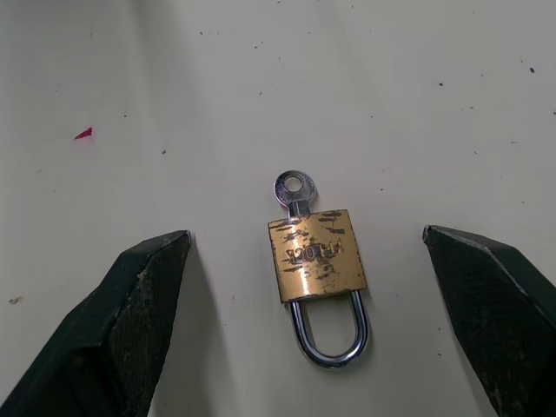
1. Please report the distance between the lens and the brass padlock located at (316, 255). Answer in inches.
3.7 in
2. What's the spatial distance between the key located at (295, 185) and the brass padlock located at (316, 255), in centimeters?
2.6 cm
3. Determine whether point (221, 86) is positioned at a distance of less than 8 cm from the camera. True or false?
false
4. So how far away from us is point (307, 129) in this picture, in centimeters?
11.8 cm
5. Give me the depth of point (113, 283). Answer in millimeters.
68 mm
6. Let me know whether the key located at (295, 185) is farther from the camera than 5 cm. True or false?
true
